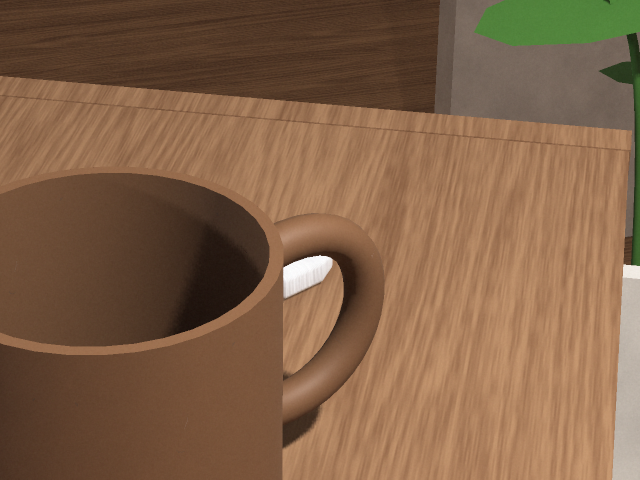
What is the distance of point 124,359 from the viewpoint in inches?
14.75

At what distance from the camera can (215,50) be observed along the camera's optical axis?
336.7 centimetres

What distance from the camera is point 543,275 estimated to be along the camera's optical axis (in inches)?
21.49

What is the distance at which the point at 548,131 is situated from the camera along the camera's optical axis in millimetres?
621

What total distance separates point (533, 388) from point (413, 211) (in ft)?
0.31

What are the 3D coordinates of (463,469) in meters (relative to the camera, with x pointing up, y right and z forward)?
(-0.056, 0.035, 0.468)

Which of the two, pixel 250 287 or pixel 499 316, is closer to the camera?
pixel 250 287

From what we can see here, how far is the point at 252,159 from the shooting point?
0.60 m

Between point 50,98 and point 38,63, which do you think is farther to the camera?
point 38,63

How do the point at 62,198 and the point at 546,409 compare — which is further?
the point at 546,409

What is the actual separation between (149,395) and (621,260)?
0.21 meters

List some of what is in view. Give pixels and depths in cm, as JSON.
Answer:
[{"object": "mug", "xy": [154, 285], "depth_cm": 45.1}]

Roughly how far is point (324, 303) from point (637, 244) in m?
0.31

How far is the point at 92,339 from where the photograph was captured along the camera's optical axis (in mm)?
459

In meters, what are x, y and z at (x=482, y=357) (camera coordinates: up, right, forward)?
(-0.031, 0.043, 0.510)

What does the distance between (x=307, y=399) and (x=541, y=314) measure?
0.10 metres

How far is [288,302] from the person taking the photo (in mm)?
532

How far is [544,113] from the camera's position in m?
2.67
